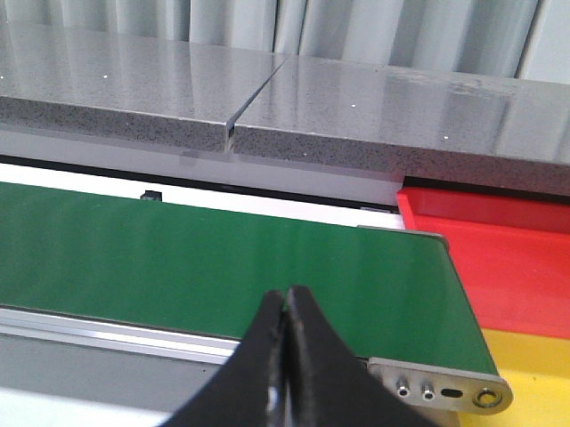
To line the gripper up with the yellow tray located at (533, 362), it should move 7.4 inches to the right and 6.4 inches down.
For the fingertips to be even with the yellow tray, the arm must advance 7.0 inches.
